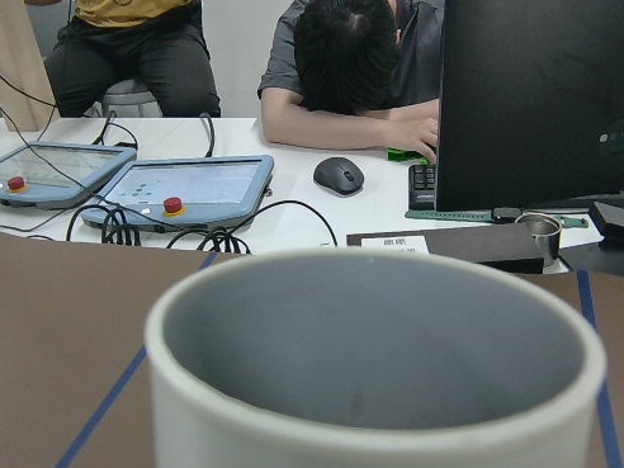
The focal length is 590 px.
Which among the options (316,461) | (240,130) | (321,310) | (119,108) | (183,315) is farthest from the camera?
(119,108)

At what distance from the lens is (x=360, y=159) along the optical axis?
1.116 m

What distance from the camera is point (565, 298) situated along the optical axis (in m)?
0.563

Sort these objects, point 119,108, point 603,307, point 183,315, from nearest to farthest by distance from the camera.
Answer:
point 183,315 < point 603,307 < point 119,108

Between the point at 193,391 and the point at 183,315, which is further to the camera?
the point at 183,315

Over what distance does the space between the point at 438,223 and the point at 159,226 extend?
0.436 meters

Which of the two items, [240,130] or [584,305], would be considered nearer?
[584,305]

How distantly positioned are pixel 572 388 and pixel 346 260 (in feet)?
0.207

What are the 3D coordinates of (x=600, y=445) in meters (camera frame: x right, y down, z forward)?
(0.207, 0.152, 0.432)

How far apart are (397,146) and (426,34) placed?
291 mm

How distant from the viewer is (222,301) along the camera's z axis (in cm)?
14.2

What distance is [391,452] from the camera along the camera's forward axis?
82mm

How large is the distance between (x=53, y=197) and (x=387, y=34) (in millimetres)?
674

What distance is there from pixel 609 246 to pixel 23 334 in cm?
68.2

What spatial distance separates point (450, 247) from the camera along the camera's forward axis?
720 mm

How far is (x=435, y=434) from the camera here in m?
0.090

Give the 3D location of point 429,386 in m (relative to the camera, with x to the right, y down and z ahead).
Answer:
(0.030, 0.038, 0.151)

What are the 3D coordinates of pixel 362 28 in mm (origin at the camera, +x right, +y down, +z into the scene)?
(92, -377, 1062)

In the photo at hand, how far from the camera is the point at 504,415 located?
13.6 centimetres

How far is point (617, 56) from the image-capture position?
1.881ft

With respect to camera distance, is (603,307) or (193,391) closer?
(193,391)

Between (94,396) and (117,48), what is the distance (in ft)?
4.830

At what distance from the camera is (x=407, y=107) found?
116.2 centimetres
